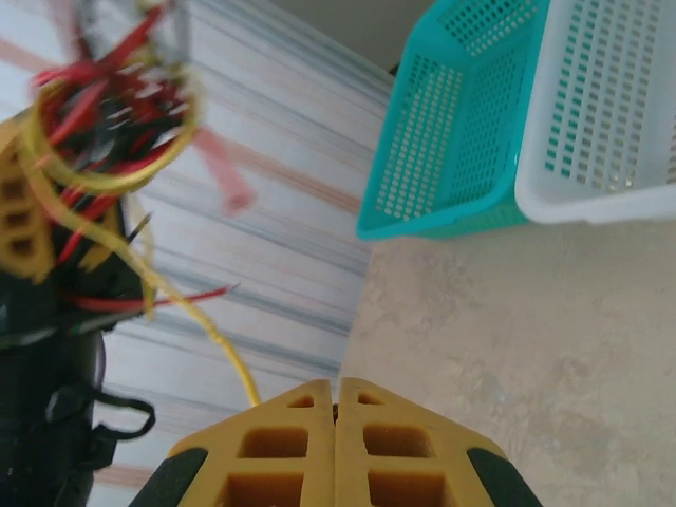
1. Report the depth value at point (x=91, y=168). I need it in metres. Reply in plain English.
The depth is 0.149 m.
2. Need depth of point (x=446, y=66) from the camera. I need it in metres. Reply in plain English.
It's 0.618 m away.
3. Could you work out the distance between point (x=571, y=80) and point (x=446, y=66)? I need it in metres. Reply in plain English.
0.322 m
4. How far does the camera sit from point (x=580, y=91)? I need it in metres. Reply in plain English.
Roughly 0.330 m from the viewpoint.
